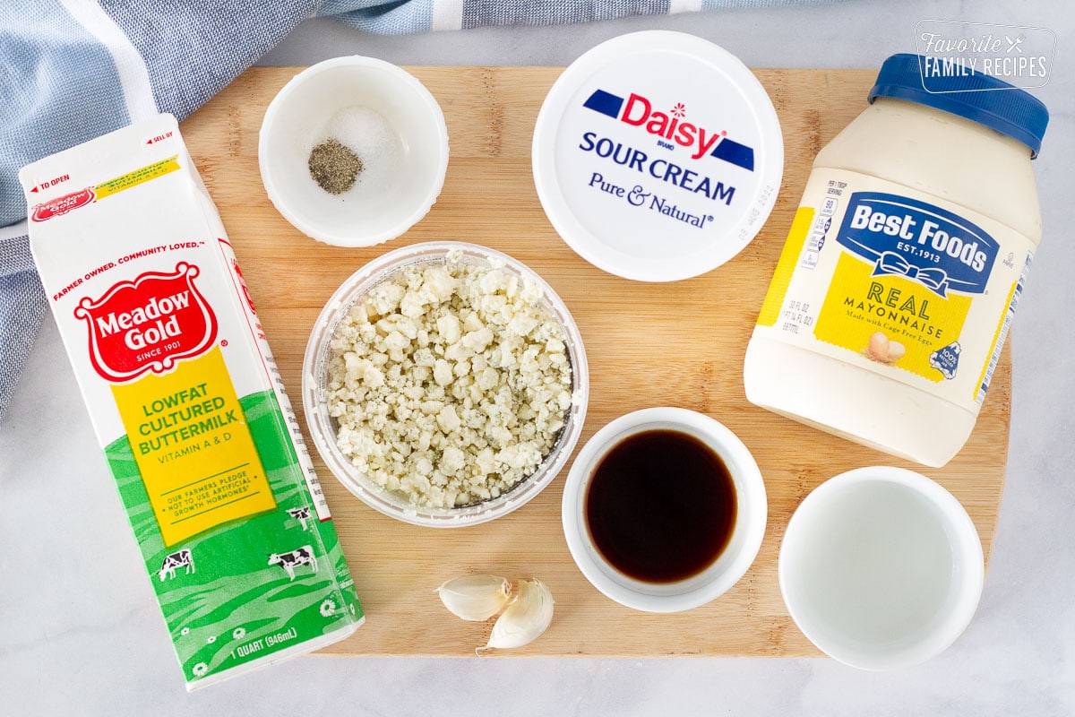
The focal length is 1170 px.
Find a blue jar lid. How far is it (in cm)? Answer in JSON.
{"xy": [966, 99], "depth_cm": 48.1}
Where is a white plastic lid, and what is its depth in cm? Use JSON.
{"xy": [657, 156], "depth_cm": 51.5}
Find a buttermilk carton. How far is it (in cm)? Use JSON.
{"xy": [187, 403], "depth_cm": 48.5}
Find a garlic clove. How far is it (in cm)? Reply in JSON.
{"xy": [475, 596], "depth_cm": 51.8}
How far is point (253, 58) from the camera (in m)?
0.538
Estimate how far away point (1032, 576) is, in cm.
60.0
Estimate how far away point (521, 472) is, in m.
0.521
